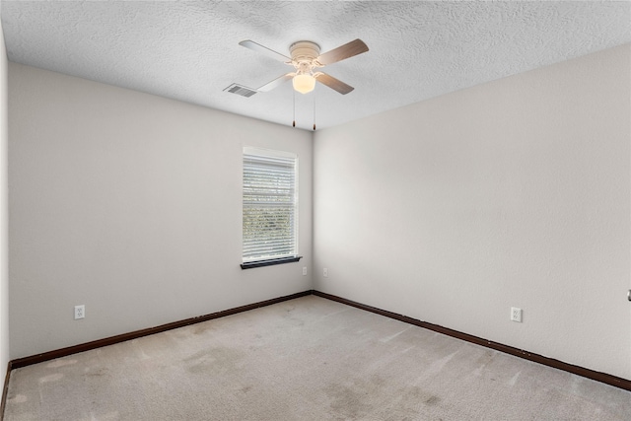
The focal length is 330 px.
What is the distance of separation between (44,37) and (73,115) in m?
0.79

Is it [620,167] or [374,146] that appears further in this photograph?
[374,146]

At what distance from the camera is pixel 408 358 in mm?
2834

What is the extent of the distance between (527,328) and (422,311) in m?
1.02

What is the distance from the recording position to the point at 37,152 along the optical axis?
2.75 meters

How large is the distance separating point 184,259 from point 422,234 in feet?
8.63

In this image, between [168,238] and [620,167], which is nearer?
[620,167]

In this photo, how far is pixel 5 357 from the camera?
7.75 ft

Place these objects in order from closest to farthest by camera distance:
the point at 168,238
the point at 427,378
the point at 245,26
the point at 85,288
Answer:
the point at 245,26 < the point at 427,378 < the point at 85,288 < the point at 168,238

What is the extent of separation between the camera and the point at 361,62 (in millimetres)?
2650

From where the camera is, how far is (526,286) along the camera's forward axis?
2.83 metres

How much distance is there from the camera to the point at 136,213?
329cm

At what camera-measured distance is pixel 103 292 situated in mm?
3078

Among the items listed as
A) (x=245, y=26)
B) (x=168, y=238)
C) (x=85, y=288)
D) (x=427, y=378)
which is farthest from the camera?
(x=168, y=238)

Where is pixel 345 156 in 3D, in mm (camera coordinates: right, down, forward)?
(406, -732, 4445)

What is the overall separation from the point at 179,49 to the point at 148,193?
5.09 feet

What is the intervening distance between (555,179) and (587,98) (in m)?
0.65

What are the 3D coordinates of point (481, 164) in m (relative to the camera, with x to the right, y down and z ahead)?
(1.58, -0.44, 3.12)

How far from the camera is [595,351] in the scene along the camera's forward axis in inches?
98.0

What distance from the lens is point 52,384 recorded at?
240 centimetres

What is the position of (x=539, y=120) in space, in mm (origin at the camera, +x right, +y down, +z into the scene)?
(1876, -750, 2756)

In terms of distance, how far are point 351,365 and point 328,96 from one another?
2555 millimetres
